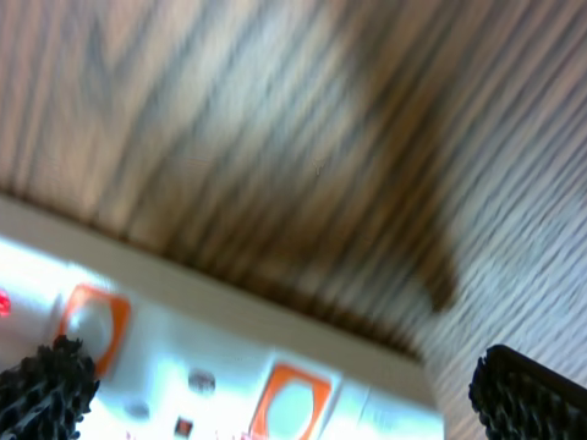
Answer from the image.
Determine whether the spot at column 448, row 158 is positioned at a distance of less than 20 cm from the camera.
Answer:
yes
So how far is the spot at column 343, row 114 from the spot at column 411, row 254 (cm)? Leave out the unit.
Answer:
4.1
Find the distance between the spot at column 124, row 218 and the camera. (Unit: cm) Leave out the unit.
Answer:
11.1
